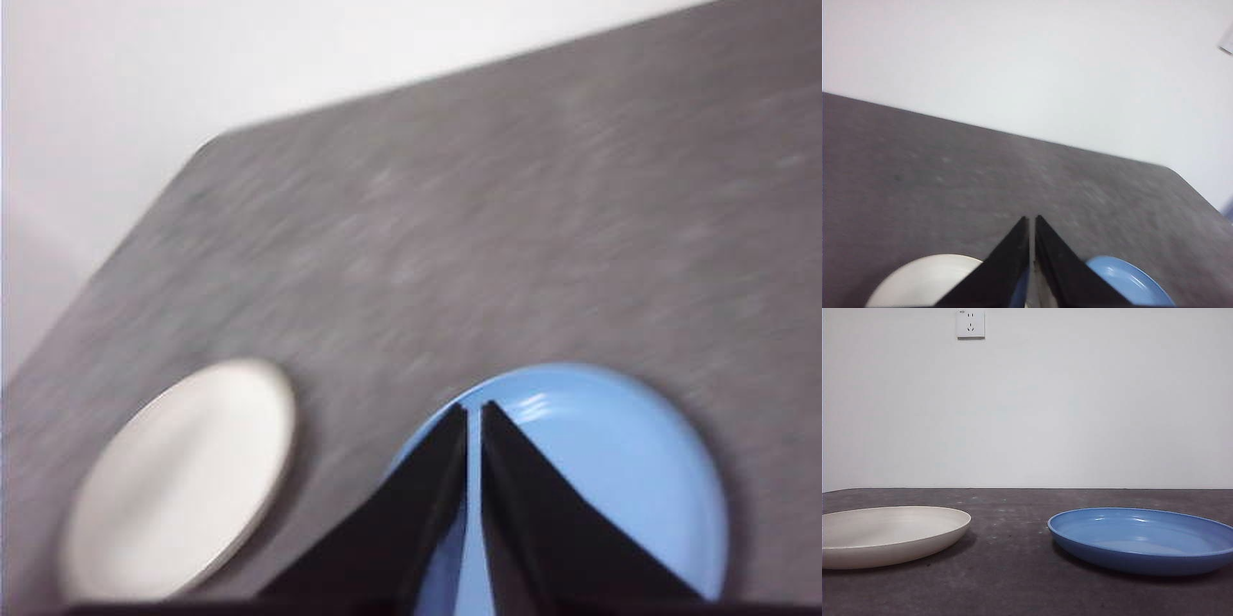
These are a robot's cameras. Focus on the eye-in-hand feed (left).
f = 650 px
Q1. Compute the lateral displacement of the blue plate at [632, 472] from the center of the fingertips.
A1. Right 3.5 in

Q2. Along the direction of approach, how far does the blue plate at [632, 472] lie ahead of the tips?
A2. Roughly 7.5 in

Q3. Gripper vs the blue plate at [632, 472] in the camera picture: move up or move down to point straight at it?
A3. Down

